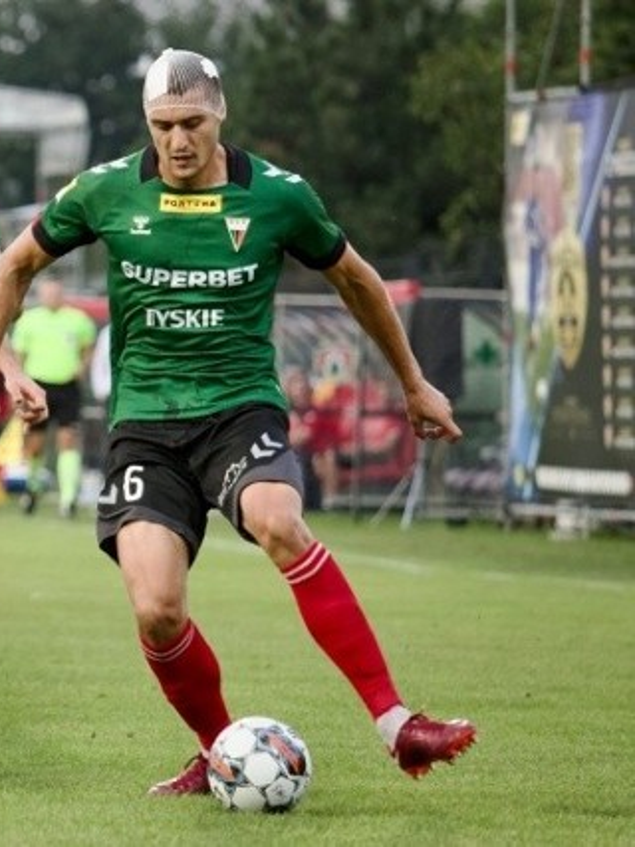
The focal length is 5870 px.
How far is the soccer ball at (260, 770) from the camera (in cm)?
1614.1
